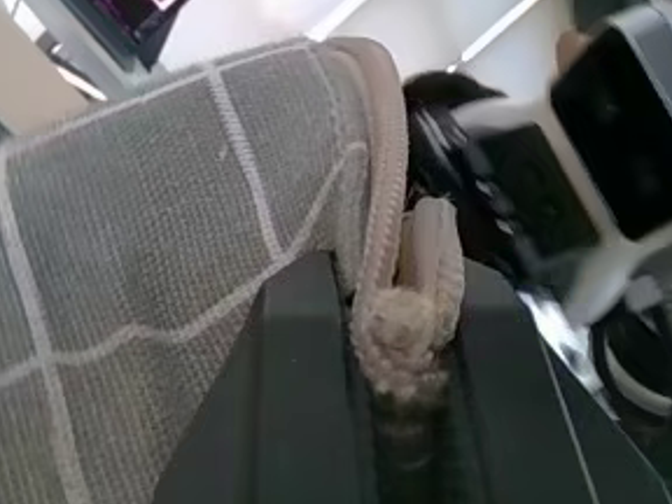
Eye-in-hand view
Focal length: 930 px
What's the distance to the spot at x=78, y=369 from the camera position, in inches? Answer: Approx. 4.2 in
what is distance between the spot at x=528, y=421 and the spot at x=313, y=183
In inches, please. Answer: Approx. 2.0 in
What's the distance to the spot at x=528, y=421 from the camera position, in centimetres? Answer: Approx. 7.1 cm
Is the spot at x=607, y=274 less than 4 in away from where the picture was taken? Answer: No
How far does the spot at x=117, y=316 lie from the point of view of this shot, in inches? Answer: Approx. 4.4 in
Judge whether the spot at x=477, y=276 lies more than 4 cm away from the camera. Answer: Yes
